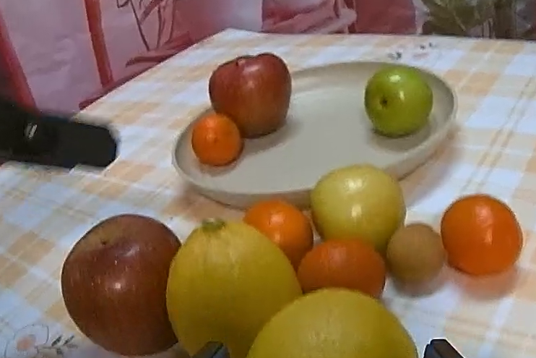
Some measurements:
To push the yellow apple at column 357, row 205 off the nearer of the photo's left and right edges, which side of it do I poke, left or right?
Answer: left
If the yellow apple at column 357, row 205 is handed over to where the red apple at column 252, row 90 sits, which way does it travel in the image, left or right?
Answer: left
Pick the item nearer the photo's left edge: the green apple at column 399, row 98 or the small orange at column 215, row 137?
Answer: the small orange
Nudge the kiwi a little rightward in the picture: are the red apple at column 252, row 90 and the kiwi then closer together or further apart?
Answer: further apart
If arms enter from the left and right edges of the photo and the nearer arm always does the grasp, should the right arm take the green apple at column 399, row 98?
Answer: yes
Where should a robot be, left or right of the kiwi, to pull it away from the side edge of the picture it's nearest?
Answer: left
